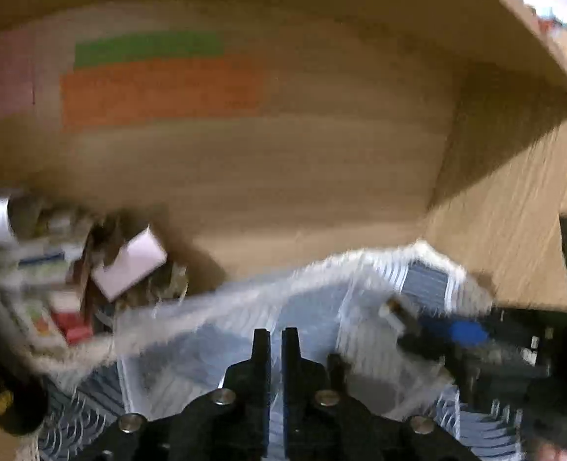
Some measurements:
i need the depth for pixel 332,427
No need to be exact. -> 67mm.
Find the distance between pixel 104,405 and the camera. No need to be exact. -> 194mm.
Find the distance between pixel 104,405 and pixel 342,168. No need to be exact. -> 377mm.
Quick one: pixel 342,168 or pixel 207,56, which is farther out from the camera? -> Pixel 342,168.
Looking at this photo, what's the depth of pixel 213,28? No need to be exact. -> 237mm.
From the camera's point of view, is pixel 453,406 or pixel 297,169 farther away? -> Pixel 297,169.
